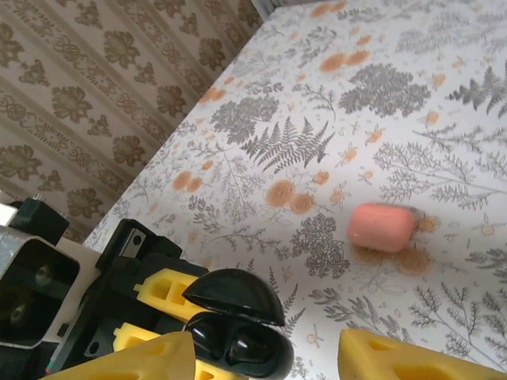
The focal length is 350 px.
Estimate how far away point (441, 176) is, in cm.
33.7
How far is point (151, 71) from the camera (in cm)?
70.9
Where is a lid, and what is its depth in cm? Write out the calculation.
Pixel: (233, 292)
Endpoints: (232, 314), (243, 270)
Size in pixels = sqrt((243 - 232)**2 + (314 - 270)**2) = 45 px
True size ~ 1.9 cm
Distance = focal length * true size / size in pixels = 350 * 1.9 / 45 = 14.8 cm
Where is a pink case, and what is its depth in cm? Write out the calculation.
Pixel: (379, 227)
Endpoints: (350, 220), (412, 233)
Size in pixels = sqrt((412 - 350)**2 + (233 - 220)**2) = 63 px
True size ~ 5.8 cm
Distance = focal length * true size / size in pixels = 350 * 5.8 / 63 = 32.2 cm
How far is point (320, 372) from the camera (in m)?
0.30
